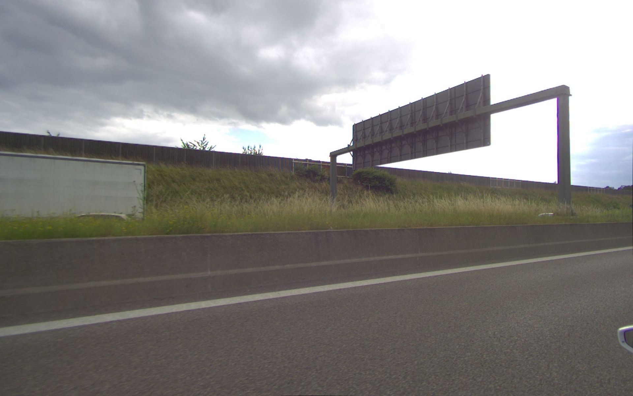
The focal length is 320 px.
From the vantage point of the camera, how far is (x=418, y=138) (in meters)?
24.3

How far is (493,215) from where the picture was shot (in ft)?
34.1

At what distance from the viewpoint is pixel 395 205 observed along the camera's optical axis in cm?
1050

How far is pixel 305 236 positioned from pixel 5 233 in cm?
459

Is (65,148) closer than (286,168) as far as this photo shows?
Yes

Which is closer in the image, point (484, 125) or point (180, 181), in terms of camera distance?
point (180, 181)

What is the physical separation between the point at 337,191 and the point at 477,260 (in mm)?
30539

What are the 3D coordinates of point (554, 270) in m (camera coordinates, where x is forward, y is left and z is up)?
(7.50, -5.45, -1.54)

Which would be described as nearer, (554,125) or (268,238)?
(268,238)

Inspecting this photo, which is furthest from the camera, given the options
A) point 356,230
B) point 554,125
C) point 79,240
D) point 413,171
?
point 413,171

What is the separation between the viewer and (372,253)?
23.7ft

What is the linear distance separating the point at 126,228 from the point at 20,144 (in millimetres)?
33044

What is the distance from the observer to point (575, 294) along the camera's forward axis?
5.46 meters

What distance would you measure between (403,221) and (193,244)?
533 cm

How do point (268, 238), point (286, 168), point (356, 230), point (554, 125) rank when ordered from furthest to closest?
point (286, 168), point (554, 125), point (356, 230), point (268, 238)

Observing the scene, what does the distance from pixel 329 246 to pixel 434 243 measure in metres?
3.16

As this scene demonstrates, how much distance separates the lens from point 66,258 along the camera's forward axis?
449 centimetres

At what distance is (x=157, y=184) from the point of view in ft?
55.7

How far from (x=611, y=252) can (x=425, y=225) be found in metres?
6.92

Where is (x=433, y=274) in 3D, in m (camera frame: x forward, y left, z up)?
(6.65, -2.35, -1.46)

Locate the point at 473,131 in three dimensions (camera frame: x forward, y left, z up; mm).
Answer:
(20701, -9890, 4248)

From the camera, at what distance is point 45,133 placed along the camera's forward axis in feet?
96.5

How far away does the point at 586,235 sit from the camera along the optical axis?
1256cm
